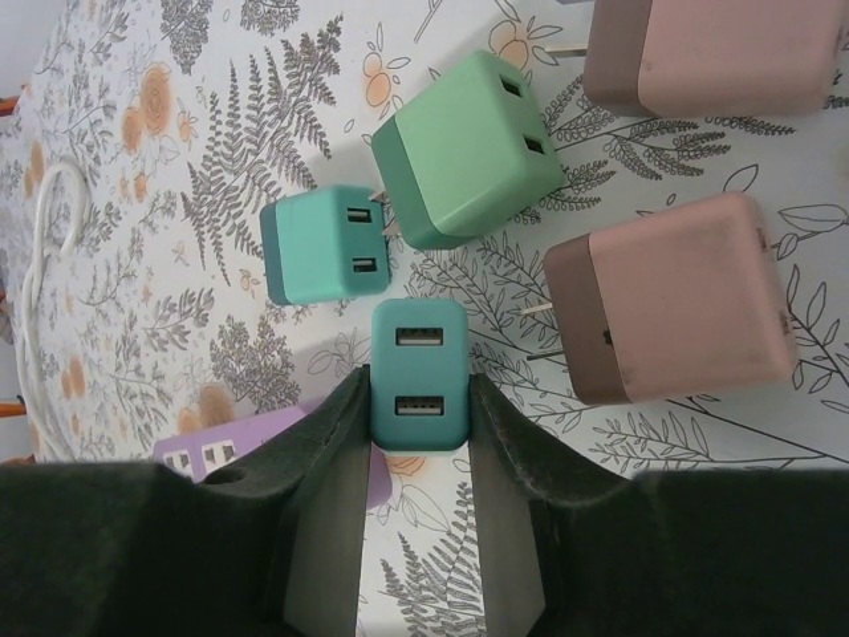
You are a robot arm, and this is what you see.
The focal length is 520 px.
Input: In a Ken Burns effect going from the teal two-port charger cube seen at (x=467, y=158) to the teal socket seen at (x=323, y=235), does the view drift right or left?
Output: Left
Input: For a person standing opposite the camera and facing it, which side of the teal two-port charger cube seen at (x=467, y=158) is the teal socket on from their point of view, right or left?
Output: Right
